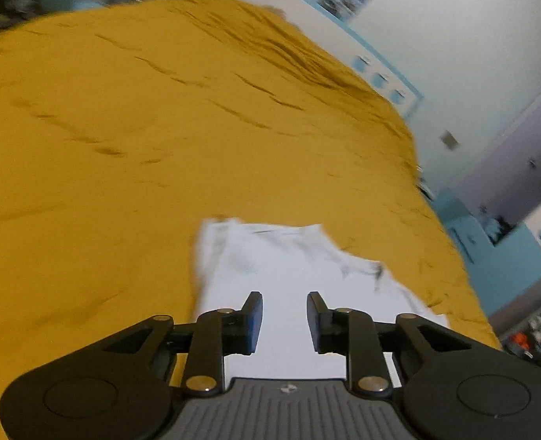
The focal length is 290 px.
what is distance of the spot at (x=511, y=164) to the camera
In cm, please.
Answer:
The spot at (x=511, y=164) sits about 158.8 cm away.
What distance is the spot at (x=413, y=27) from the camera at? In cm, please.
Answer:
Depth: 152.0 cm.
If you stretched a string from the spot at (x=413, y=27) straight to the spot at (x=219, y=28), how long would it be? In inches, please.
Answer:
52.7 in
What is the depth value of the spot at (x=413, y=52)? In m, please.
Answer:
Approximately 1.632 m.
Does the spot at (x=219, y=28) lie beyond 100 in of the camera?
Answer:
no
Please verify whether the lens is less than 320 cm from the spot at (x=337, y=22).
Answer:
yes
